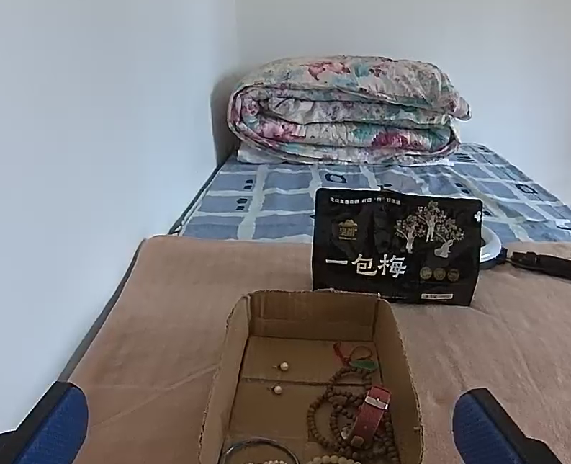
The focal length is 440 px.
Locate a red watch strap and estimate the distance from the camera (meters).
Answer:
(369, 415), 0.341 meters

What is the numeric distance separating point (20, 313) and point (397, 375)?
389mm

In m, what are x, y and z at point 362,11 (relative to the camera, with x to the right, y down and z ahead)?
(0.309, -0.873, 1.586)

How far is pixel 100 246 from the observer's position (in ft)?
1.935

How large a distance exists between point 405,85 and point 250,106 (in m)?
0.461

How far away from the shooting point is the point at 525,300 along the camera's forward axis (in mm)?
602

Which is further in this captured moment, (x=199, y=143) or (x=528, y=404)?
(x=199, y=143)

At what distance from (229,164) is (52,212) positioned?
929 mm

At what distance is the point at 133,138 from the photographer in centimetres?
70.3

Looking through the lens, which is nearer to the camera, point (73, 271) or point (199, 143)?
point (73, 271)

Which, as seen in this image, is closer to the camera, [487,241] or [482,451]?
[482,451]

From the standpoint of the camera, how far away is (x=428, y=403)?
42.5 cm

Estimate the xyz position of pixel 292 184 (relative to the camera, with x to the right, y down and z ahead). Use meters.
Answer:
(0.019, -0.125, 1.155)

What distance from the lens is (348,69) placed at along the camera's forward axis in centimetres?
125.3

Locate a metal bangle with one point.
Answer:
(257,445)

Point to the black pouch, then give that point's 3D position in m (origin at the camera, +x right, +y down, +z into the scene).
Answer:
(396, 257), at (0.152, 0.034, 0.597)

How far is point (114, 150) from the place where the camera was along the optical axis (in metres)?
0.631

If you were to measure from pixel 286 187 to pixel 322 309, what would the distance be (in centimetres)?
64.9

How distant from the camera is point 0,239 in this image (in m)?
0.365

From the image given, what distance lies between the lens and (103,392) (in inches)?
16.96
